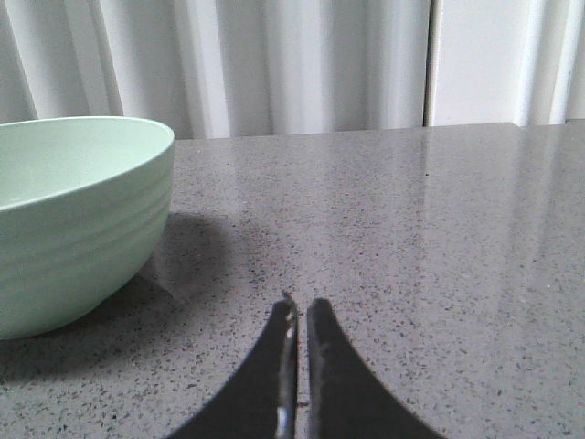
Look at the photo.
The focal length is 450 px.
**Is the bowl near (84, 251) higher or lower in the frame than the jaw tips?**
Higher

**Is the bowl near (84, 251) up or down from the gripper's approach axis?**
Down

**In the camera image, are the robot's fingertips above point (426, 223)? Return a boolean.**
False

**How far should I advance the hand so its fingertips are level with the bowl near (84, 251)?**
9.7 cm

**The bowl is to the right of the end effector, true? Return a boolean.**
False

